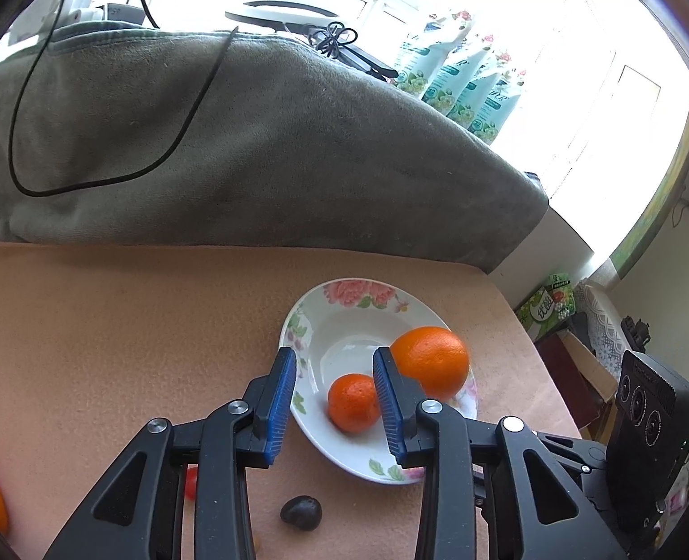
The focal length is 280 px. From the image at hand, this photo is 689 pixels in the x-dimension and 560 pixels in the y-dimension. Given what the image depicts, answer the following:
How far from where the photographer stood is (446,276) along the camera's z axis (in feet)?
1.224

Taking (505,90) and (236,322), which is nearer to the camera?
(236,322)

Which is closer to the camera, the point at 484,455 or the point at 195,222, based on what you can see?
the point at 484,455

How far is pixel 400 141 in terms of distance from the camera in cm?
21.2

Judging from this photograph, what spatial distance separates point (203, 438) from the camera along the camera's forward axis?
0.061 meters

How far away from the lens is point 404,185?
0.827 feet

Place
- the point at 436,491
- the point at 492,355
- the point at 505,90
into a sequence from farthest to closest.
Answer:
1. the point at 505,90
2. the point at 492,355
3. the point at 436,491

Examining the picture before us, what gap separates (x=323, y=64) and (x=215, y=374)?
235 millimetres

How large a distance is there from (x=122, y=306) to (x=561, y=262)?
34.83 inches

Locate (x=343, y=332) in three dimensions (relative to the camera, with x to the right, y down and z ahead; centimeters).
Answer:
(0.0, 4.4, 23.2)

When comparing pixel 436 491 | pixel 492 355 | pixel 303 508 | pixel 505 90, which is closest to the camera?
pixel 436 491

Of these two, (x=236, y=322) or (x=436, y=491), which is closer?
(x=436, y=491)

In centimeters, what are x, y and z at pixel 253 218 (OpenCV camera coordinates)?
(-7.4, -5.1, 21.6)

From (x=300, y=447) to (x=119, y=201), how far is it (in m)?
0.224

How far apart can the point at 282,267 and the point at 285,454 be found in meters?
0.165

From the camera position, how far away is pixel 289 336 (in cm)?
18.4

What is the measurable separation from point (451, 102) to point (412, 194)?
26.4cm

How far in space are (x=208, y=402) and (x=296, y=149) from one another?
18.5cm

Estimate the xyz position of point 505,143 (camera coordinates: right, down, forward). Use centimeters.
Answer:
(86.0, -72.8, 115.7)

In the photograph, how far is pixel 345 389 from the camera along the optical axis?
0.548ft

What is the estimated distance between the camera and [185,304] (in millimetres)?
193

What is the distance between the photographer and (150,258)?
0.198 metres

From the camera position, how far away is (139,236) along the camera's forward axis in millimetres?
181
